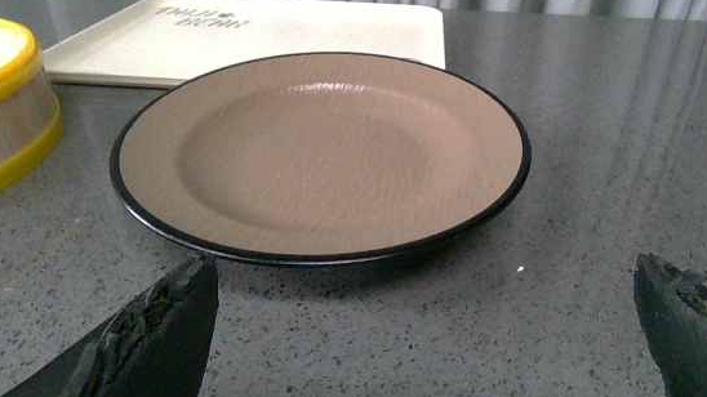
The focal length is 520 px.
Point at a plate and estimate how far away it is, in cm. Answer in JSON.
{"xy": [316, 159], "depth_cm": 30.9}
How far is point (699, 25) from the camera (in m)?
0.67
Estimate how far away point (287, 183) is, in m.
0.29
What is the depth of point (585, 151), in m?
0.37
